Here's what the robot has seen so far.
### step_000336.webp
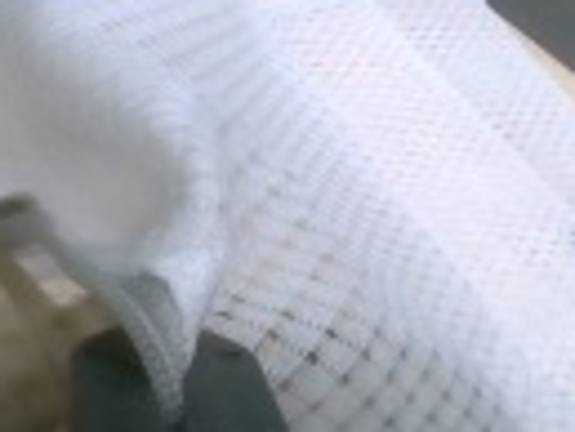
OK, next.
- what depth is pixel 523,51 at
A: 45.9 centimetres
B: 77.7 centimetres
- A: 45.9 centimetres
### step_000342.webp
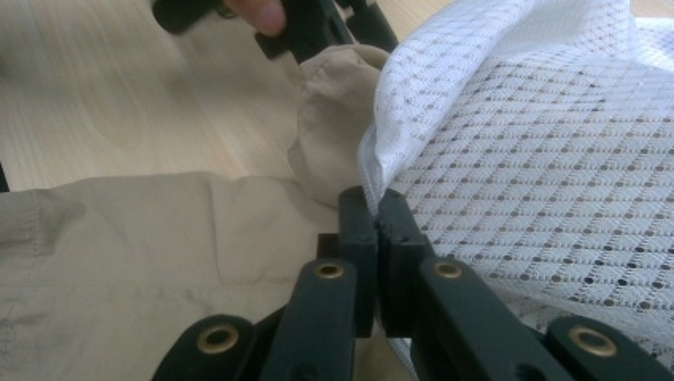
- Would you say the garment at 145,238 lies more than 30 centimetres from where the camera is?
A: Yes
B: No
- B: No
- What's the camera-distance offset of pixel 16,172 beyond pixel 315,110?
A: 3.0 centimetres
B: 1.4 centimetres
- A: 3.0 centimetres
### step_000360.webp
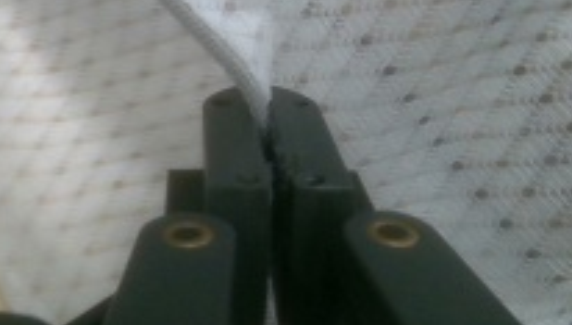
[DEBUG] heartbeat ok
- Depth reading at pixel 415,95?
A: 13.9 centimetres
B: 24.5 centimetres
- A: 13.9 centimetres
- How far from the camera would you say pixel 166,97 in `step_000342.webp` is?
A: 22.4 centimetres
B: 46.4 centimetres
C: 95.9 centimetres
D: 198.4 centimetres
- A: 22.4 centimetres
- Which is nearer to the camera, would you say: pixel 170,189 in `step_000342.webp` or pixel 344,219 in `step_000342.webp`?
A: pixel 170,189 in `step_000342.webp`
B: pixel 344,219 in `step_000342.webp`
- B: pixel 344,219 in `step_000342.webp`
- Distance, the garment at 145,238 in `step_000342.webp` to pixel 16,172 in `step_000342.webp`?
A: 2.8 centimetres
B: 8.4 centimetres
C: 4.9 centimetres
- B: 8.4 centimetres
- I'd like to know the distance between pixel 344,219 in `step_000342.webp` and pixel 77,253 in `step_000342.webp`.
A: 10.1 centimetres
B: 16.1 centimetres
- B: 16.1 centimetres
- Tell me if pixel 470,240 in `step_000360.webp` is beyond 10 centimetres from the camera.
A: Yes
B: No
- A: Yes
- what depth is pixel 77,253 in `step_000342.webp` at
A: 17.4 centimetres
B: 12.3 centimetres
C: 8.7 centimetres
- A: 17.4 centimetres
